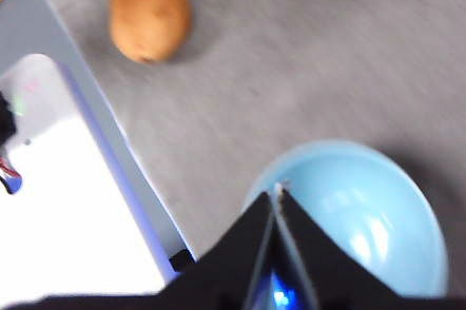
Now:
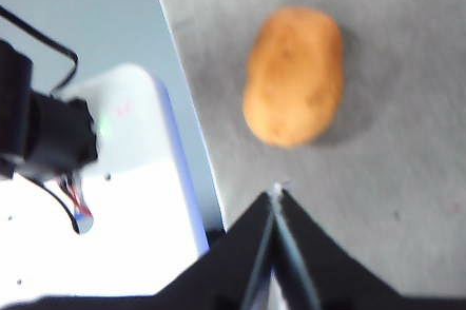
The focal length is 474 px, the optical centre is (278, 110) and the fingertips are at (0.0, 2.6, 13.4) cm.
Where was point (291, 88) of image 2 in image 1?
[141, 6]
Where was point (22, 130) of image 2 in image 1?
out of view
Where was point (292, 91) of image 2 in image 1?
[142, 9]
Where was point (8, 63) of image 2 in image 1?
out of view
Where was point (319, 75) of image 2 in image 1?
out of view
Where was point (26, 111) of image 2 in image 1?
out of view
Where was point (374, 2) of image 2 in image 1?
out of view
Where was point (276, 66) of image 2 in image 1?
out of view
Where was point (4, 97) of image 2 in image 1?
out of view
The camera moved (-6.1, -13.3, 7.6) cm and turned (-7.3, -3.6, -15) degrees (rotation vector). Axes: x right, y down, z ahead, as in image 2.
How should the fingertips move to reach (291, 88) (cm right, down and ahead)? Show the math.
Match in image 1: (141, 6)
Lens distortion: small
With the camera's turn undone = (141, 6) rotated by (7.3, 3.6, 15) degrees = (208, -86)
Parallax in y = -86 - 88 = -174 px
Pixels from centre = -86 - 110 = -196 px
Depth = (focal length * move down - pixels from centre * move ahead) / parallax = (474 * (-13.3) - (-196) * 7.6) / (-174) = (-6304.2 - (-1489.6)) / (-174) = -4814.6 / (-174) = 27.7 cm
Right of the camera = (x - centre x) * depth / focal length = (291 - 278) * 27.7 / 474 = 0.8 cm
Down from the camera = (y - centre y) * depth / focal length = (88 - 110) * 27.7 / 474 = -1.3 cm
Offset = (right, down, depth) - fingertips = (0.8, -1.3, 27.7) - (0.0, 2.6, 13.4) = (0.8, -3.9, 14.3) cm
Between the fingers? no
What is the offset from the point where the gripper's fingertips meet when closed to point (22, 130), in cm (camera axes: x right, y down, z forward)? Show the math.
Match in image 1: out of view, so can't triangulate
Depth ~ 28.6 cm
Right of the camera = (x - centre x) * depth / focal length = (22 - 278) * 28.6 / 474 = -15.4 cm
Down from the camera = (y - centre y) * depth / focal length = (130 - 110) * 28.6 / 474 = 1.2 cm
Offset = (right, down, depth) - fingertips = (-15.4, 1.2, 28.6) - (0.0, 2.6, 13.4) = (-15.4, -1.4, 15.2) cm
Between the fingers? no
